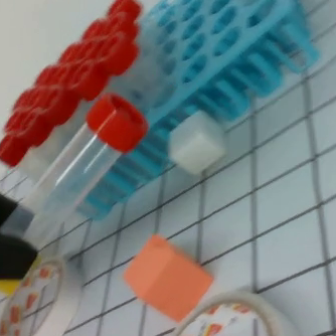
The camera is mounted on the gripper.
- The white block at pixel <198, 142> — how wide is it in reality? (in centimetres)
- 4.5 centimetres
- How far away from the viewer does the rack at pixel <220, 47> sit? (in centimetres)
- 43.9 centimetres
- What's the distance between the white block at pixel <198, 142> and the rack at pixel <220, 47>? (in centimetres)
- 7.1 centimetres
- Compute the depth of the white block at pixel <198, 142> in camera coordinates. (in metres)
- 0.429 metres
